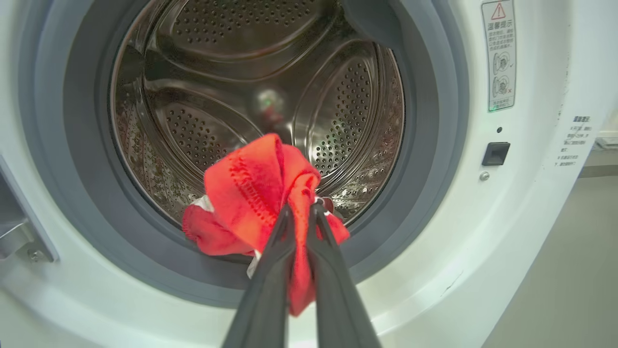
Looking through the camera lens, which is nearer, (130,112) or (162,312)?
(162,312)

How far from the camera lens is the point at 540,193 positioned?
213 millimetres

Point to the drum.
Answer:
(241, 73)

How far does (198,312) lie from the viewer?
241 mm

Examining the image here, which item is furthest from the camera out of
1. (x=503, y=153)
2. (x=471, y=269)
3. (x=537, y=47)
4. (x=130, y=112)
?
(x=130, y=112)

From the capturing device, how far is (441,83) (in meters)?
0.171

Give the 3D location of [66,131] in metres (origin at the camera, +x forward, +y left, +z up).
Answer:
(0.151, 0.164, 0.037)

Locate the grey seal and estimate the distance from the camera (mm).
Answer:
[430, 145], 201 mm

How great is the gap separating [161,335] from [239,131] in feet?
1.276

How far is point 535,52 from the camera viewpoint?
16.9 cm

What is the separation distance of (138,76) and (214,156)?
0.671 feet

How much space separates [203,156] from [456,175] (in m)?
0.504

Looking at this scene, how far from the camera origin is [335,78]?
1.587 feet

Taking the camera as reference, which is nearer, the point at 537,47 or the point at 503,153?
the point at 537,47

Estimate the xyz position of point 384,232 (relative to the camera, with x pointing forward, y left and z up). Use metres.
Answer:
(0.245, -0.077, -0.048)

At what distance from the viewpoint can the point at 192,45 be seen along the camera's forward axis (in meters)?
0.431

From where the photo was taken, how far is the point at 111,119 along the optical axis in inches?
8.41

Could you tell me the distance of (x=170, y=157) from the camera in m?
0.513

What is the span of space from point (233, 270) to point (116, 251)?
4.31 inches

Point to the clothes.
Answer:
(251, 193)
